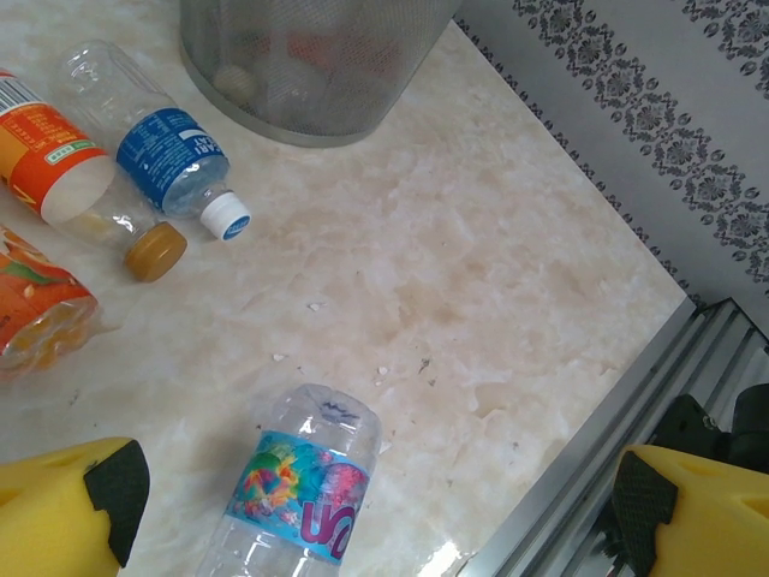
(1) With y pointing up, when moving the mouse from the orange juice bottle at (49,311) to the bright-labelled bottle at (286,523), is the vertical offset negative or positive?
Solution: negative
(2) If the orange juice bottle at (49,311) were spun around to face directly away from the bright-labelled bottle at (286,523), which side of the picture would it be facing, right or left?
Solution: left
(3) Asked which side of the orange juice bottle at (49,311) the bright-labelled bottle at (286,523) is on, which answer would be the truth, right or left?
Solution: right
